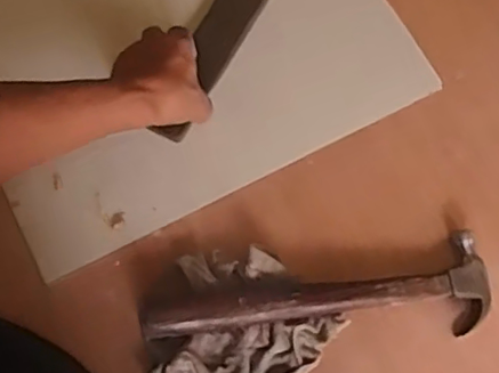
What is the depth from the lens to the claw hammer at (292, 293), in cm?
62.4
